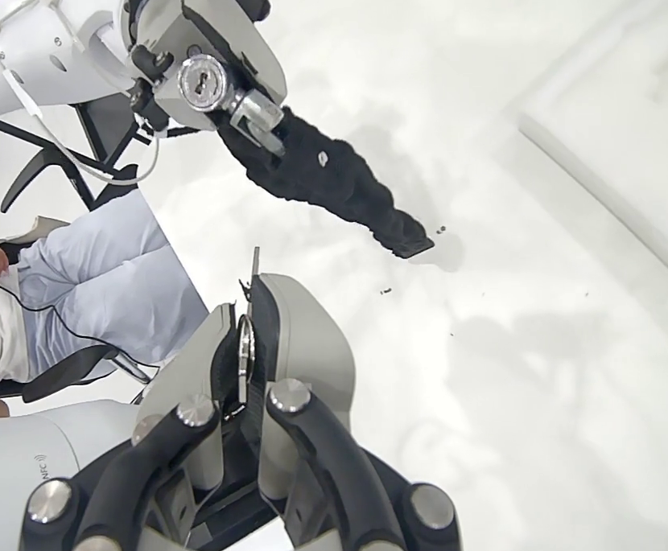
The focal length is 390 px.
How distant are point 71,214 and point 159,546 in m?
2.31

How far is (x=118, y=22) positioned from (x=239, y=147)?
19.8cm

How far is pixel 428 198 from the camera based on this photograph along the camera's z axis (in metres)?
0.43

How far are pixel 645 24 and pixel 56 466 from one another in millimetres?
671

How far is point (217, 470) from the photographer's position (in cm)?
8.1

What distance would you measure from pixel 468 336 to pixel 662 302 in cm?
15.0

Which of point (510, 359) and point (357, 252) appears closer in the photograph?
point (510, 359)

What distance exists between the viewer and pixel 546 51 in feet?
1.34

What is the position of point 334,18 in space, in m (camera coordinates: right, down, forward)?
(0.000, -0.334, 0.519)

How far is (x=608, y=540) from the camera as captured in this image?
0.33 metres

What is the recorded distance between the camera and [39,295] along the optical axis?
0.72 meters

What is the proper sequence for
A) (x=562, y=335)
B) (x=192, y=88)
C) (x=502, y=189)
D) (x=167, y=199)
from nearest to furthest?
(x=192, y=88) → (x=562, y=335) → (x=502, y=189) → (x=167, y=199)

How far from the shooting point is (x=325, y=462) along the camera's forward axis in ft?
0.23

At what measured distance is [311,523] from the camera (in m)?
0.07

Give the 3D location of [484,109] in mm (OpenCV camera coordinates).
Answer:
(148, -166, 425)

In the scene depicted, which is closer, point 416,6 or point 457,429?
point 457,429

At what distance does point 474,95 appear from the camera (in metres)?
0.43
